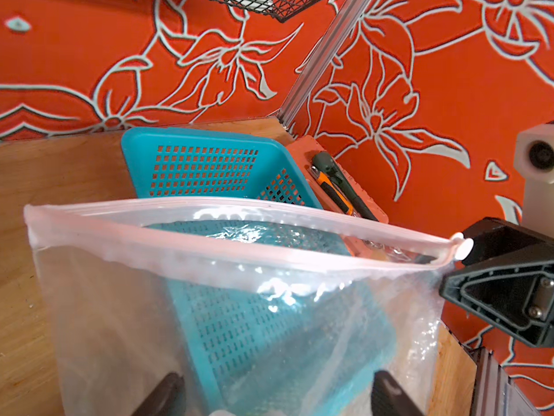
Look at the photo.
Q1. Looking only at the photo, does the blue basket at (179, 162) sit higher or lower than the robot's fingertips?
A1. Higher.

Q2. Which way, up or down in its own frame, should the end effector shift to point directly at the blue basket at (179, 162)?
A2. Down.

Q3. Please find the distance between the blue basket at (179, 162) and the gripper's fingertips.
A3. 37.3 cm.

